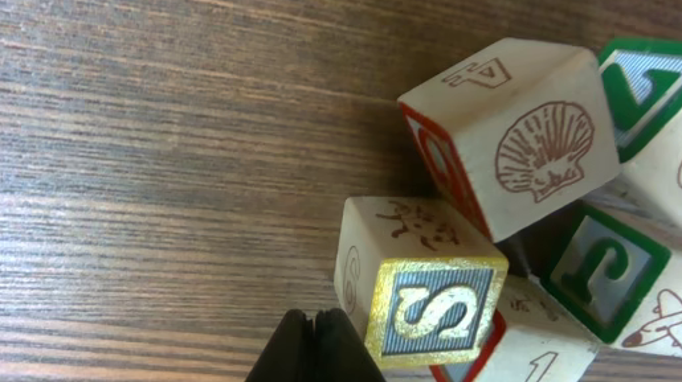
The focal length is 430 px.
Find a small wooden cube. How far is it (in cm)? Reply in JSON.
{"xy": [419, 265], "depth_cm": 8.8}
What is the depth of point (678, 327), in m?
0.11
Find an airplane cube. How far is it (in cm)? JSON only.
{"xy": [640, 282], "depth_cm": 10.5}
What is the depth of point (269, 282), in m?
0.12
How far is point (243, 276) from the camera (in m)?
0.12
